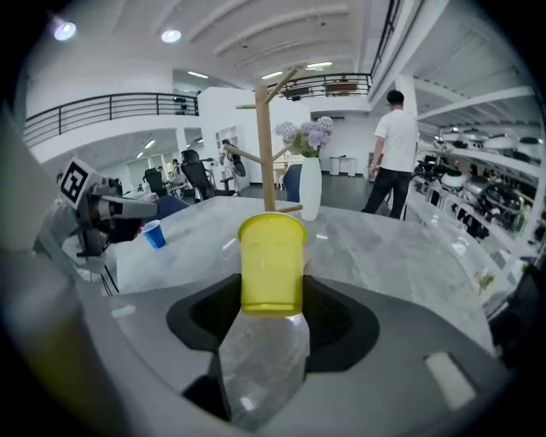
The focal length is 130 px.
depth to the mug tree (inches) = 7.5
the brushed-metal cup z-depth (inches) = No brushed-metal cup in this image.
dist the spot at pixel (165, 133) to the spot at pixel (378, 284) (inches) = 215.9
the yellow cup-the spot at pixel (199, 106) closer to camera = yellow cup
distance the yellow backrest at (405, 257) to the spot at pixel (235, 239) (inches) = Yellow backrest not found.
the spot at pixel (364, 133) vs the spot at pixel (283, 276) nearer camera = spot at pixel (283, 276)
